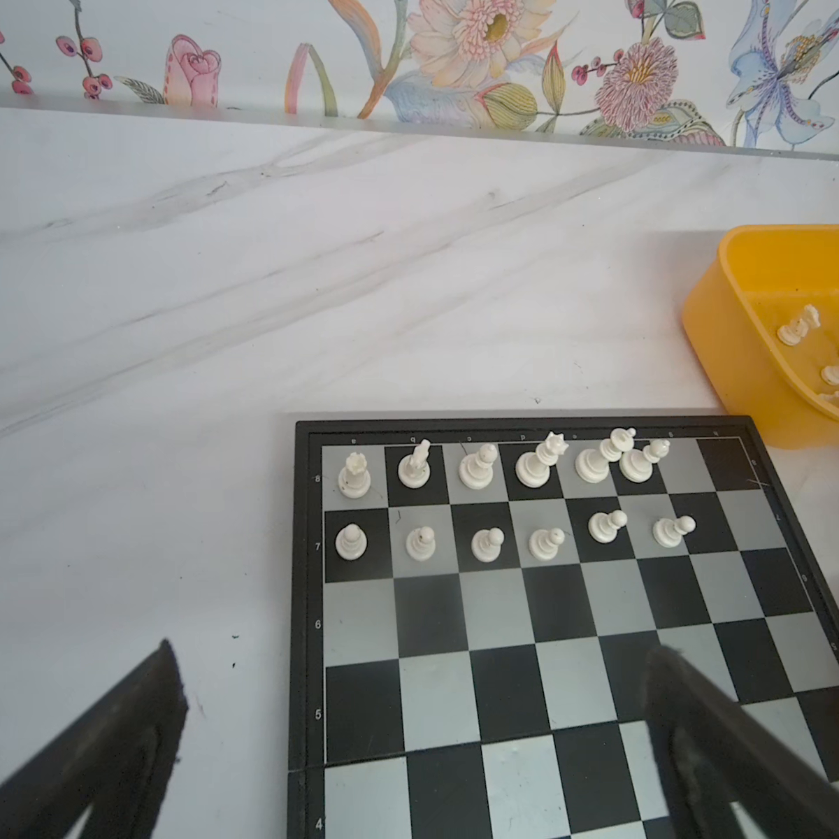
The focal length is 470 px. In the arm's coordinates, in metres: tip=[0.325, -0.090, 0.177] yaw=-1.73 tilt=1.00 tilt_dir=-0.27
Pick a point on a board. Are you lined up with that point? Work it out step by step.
Board: at (470, 671)
Spot straight below the gripper: (359, 690)
Offset right in the picture ≈ 0.055 m
Offset up in the picture ≈ 0.007 m
Picture right, in the arm's axes = (cos(yaw), sin(yaw)) = (cos(-1.73), sin(-1.73)) = (-0.159, -0.987)
Picture up, in the arm's axes = (-sin(yaw), cos(yaw)) = (0.987, -0.159)
Move = offset right × picture right + offset up × picture up = 0.055 × (-0.159, -0.987) + 0.007 × (0.987, -0.159) = (-0.002, -0.055) m
Goal = tip + move = (0.325, -0.090) + (-0.002, -0.055) = (0.323, -0.145) m
Distance to move = √((-0.002)² + (-0.055)²) = 0.055 m
Lined up (within 0.02 m)? 0.055 ≥ 0.02, so no
